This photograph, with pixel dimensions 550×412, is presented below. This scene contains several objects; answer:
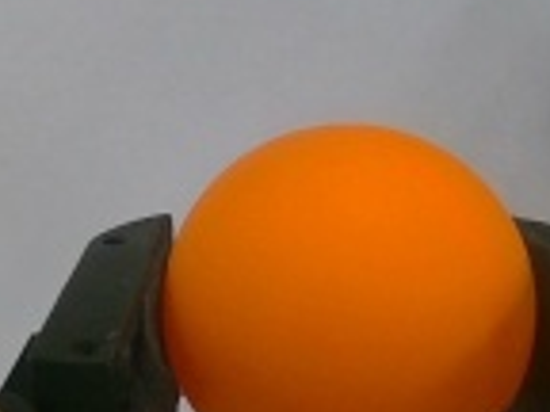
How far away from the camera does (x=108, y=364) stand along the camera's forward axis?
0.074 metres

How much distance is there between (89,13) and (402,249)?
217 millimetres

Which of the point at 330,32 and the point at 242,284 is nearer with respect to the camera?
the point at 242,284

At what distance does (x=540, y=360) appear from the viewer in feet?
0.310

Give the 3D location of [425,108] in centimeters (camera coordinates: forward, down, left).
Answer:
(29.7, -3.4, -5.3)

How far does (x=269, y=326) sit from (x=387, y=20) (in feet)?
0.799

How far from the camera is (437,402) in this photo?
85mm

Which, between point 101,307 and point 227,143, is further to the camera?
point 227,143

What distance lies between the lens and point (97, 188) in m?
0.248

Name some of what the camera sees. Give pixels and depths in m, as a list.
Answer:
- ball [349, 310]: 0.083 m

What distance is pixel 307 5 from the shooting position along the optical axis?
30.5 centimetres

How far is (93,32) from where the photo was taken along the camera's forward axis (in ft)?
0.902

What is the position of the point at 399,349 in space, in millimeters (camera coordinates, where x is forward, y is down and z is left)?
(83, 15, -12)

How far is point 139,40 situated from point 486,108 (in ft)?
0.412

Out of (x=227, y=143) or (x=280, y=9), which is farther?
(x=280, y=9)

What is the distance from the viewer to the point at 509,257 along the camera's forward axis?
0.092 metres

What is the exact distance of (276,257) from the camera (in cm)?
8.6
